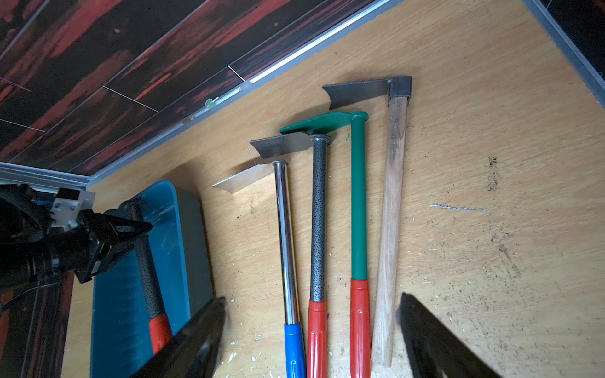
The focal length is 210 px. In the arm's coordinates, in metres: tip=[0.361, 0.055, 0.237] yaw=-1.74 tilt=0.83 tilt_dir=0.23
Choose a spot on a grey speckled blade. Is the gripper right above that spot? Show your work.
Grey speckled blade: at (295, 142)
Where the gripper would land: (371, 272)
Error right in the image: about -0.103 m
Error up in the image: about 0.187 m
Image right, in the arm's axes = (cos(yaw), sin(yaw)) = (cos(-1.74), sin(-1.74)) = (-0.168, -0.986)
Image up, in the arm's axes = (-sin(yaw), cos(yaw)) = (0.986, -0.168)
Move = error right * image right + error up * image up = -0.103 * (-0.168, -0.986) + 0.187 * (0.986, -0.168) = (0.202, 0.070) m
Goal = tip + move = (0.361, 0.055) + (0.202, 0.070) = (0.563, 0.125) m
Length of the move = sqrt(0.202^2 + 0.070^2) = 0.214 m
Lined up (within 0.02 m)? 0.214 >= 0.02, so no
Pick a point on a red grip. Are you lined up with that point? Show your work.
Red grip: at (360, 290)
Where the gripper would land: (371, 272)
Error right in the image: about -0.014 m
Error up in the image: about -0.021 m
Image right, in the arm's axes = (cos(yaw), sin(yaw)) = (cos(-1.74), sin(-1.74)) = (-0.168, -0.986)
Image up, in the arm's axes = (-sin(yaw), cos(yaw)) = (0.986, -0.168)
Move = error right * image right + error up * image up = -0.014 * (-0.168, -0.986) + (-0.021) * (0.986, -0.168) = (-0.018, 0.017) m
Goal = tip + move = (0.361, 0.055) + (-0.018, 0.017) = (0.343, 0.072) m
Length of the move = sqrt((-0.018)^2 + 0.017^2) = 0.025 m
Lined up (within 0.02 m)? 0.025 >= 0.02, so no
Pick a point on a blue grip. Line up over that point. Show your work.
Blue grip: at (295, 345)
Where the gripper would land: (371, 272)
Error right in the image: about -0.110 m
Error up in the image: about -0.094 m
Image right, in the arm's axes = (cos(yaw), sin(yaw)) = (cos(-1.74), sin(-1.74)) = (-0.168, -0.986)
Image up, in the arm's axes = (-sin(yaw), cos(yaw)) = (0.986, -0.168)
Move = error right * image right + error up * image up = -0.110 * (-0.168, -0.986) + (-0.094) * (0.986, -0.168) = (-0.074, 0.124) m
Goal = tip + move = (0.361, 0.055) + (-0.074, 0.124) = (0.287, 0.179) m
Length of the move = sqrt((-0.074)^2 + 0.124^2) = 0.144 m
Lined up already (within 0.02 m)? 0.144 >= 0.02, so no
